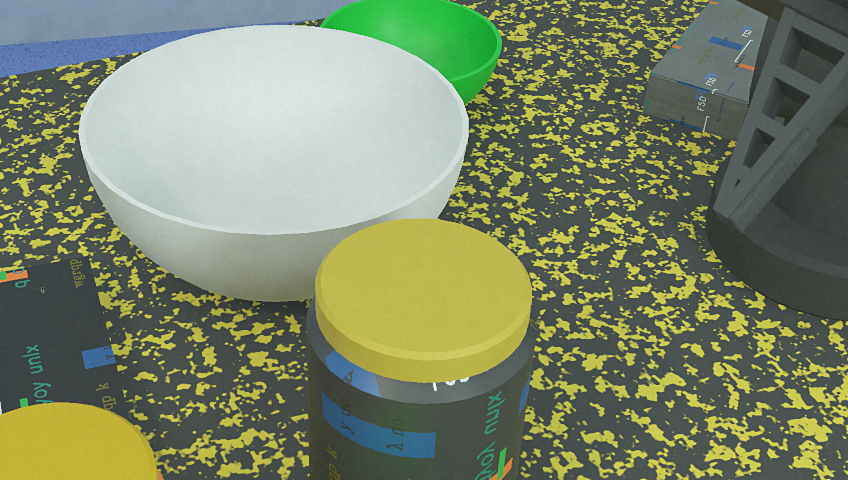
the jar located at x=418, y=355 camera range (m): 0.416
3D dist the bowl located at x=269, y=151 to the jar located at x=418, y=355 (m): 0.299
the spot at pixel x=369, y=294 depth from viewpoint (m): 0.439
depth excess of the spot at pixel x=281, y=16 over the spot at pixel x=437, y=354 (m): 2.275
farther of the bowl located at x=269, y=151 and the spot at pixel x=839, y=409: bowl located at x=269, y=151
